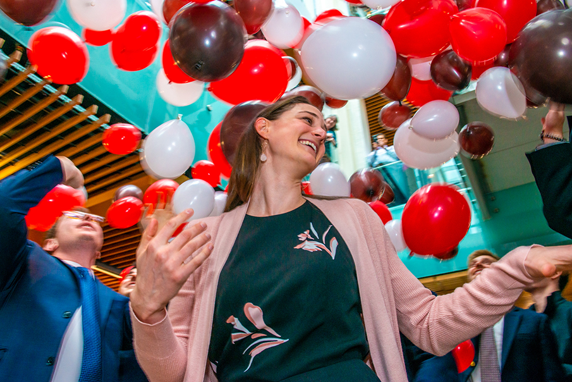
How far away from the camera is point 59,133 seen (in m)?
4.39

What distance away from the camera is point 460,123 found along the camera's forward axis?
5.20m

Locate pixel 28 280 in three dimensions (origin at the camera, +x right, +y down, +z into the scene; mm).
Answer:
(-928, 323, 1606)

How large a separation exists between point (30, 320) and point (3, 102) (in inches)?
127

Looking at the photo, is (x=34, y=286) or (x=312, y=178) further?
(x=312, y=178)

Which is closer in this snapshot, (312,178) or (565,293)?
(312,178)

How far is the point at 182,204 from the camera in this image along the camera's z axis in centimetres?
255

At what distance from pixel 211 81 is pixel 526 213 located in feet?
15.8

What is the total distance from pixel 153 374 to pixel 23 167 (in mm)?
4444

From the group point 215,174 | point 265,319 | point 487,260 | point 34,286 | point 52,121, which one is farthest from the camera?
point 52,121

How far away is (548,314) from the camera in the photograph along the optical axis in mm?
1912

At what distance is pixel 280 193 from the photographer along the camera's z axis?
1.28m

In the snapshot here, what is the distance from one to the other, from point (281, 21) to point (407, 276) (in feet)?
6.71

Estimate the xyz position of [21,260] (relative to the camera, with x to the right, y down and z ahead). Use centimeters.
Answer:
(-95, 25, 161)

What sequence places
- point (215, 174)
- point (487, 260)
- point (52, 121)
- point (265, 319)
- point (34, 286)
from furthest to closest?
point (52, 121), point (215, 174), point (487, 260), point (34, 286), point (265, 319)

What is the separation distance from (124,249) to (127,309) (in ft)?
15.2

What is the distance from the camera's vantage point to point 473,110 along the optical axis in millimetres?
5123

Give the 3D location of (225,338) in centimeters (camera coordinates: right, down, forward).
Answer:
(-14, 33, 101)

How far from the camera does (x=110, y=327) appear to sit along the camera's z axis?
1705mm

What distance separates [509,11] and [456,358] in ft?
5.70

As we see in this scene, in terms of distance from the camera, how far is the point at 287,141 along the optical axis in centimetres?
135

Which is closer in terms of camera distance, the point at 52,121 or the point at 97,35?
the point at 97,35

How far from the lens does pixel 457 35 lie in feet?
6.45
